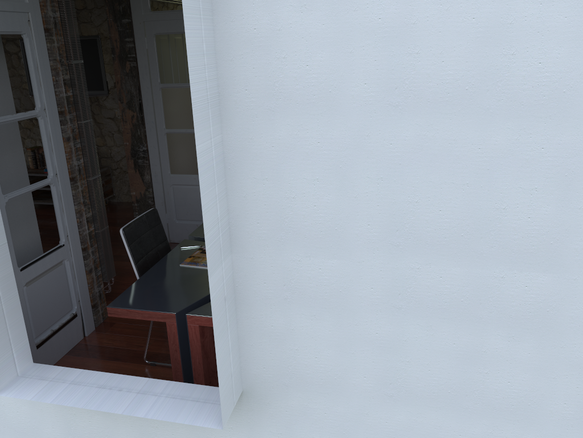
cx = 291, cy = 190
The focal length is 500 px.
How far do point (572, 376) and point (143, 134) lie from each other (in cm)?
426

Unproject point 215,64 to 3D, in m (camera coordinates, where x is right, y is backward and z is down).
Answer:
(-0.24, -1.58, -0.39)

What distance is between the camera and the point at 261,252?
1.74 metres

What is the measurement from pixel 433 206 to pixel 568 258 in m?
0.42

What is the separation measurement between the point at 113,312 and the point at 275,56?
177 centimetres

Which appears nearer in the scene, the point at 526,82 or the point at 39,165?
the point at 526,82

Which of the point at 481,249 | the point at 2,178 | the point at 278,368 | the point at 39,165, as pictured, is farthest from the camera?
the point at 39,165

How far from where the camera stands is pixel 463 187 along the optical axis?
152cm

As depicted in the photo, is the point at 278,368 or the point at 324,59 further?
the point at 278,368

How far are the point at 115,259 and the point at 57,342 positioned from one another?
1.62m

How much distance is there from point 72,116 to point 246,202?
2.19 meters

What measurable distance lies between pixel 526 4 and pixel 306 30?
60 cm

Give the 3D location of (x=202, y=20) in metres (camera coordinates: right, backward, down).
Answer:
(-0.26, -1.47, -0.50)

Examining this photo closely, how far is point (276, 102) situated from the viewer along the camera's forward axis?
62.1 inches

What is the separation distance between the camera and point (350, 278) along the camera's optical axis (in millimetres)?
1691

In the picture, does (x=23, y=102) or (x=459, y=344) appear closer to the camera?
(x=459, y=344)

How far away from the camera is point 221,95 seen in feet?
5.29

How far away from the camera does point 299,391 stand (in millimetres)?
1873

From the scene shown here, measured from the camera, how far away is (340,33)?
147cm

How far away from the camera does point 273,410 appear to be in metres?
1.93

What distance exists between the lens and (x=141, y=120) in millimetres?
4929

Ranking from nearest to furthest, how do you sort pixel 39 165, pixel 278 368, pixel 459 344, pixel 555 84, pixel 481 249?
1. pixel 555 84
2. pixel 481 249
3. pixel 459 344
4. pixel 278 368
5. pixel 39 165

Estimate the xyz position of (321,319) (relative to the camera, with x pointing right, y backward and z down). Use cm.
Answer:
(10, -176, 45)
